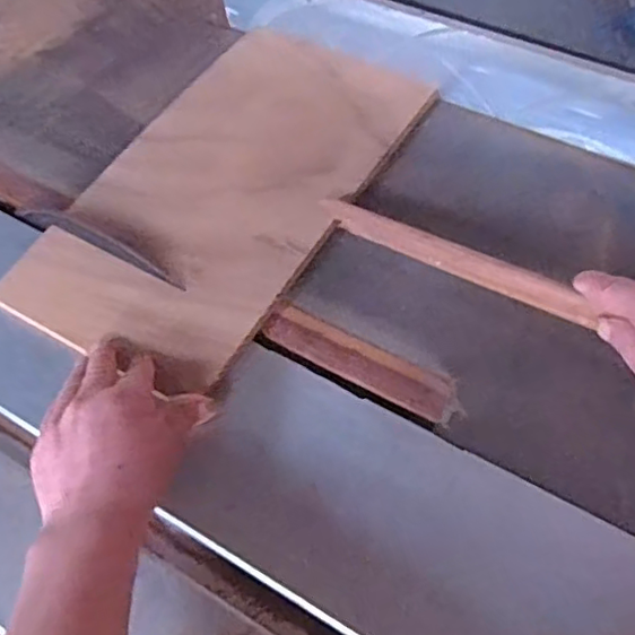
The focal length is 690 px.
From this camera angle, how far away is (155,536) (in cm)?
46.9

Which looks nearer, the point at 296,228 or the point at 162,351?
the point at 162,351

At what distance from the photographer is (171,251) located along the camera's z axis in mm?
565

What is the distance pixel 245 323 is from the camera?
1.740 feet

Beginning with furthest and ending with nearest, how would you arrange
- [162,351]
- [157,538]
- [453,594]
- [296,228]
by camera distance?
[296,228] > [162,351] > [157,538] > [453,594]

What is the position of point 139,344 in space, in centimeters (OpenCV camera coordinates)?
(-13.3, 2.0, 52.2)

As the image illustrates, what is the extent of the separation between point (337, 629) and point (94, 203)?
0.39m

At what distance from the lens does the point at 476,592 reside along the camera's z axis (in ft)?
1.38

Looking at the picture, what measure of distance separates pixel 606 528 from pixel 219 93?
0.50m

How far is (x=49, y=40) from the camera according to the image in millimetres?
770

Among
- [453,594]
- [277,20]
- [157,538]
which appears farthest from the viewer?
[277,20]

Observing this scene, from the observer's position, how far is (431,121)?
25.13 inches

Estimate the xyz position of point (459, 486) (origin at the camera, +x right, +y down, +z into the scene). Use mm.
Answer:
(95, 113, 458)

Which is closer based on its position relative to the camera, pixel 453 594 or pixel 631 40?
pixel 453 594

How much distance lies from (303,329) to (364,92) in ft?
0.84

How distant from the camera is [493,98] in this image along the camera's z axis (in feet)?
2.06

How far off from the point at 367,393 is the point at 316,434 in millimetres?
47

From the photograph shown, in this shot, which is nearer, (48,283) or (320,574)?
(320,574)

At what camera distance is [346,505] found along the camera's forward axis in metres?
0.46

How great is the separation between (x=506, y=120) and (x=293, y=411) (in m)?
0.34

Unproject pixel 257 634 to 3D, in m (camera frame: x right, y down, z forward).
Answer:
(-0.037, 0.194, 0.425)

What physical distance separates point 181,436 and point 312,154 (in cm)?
27.5

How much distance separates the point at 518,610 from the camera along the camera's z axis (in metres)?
0.41
